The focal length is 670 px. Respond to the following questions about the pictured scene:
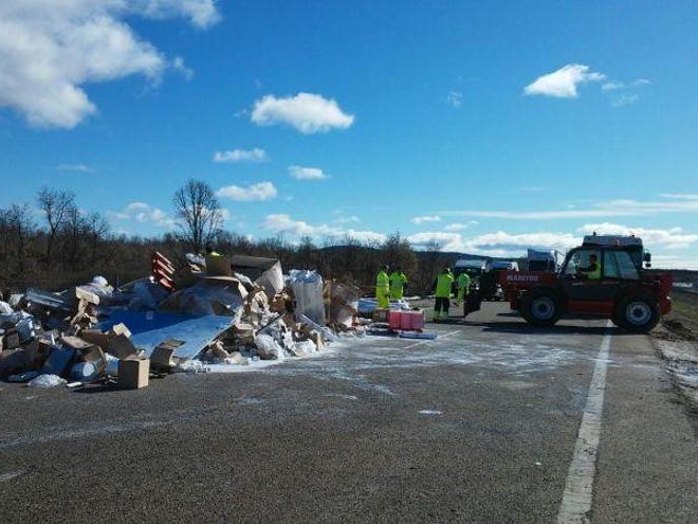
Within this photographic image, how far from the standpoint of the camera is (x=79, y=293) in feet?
41.4

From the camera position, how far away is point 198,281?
1357 cm

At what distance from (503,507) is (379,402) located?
359 centimetres

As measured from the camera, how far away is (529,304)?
20.9 meters

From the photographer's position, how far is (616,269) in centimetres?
2023

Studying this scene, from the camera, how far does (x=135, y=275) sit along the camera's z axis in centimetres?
3625

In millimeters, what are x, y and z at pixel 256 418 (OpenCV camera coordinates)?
(-983, 1661, 7058)

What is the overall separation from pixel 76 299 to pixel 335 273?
4414 centimetres

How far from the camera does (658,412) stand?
811cm

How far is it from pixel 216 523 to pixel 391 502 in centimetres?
123

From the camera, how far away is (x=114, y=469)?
518cm

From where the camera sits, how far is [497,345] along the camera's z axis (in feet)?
49.6

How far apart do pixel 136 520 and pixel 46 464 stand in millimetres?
1580

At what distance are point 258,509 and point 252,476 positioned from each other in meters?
0.68

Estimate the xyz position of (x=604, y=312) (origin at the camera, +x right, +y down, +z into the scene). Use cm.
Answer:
(756, 151, 2020)

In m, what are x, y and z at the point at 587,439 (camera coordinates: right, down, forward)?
(2.31, 1.72, 6.59)

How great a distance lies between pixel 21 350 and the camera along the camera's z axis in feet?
31.8

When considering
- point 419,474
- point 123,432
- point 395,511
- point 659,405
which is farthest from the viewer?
point 659,405

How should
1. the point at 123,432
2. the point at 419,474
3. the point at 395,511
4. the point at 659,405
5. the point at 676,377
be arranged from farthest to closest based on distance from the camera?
the point at 676,377, the point at 659,405, the point at 123,432, the point at 419,474, the point at 395,511

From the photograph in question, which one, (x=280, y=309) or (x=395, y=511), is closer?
(x=395, y=511)

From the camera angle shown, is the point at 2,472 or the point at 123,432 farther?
the point at 123,432

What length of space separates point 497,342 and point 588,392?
646 cm

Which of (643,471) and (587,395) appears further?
(587,395)
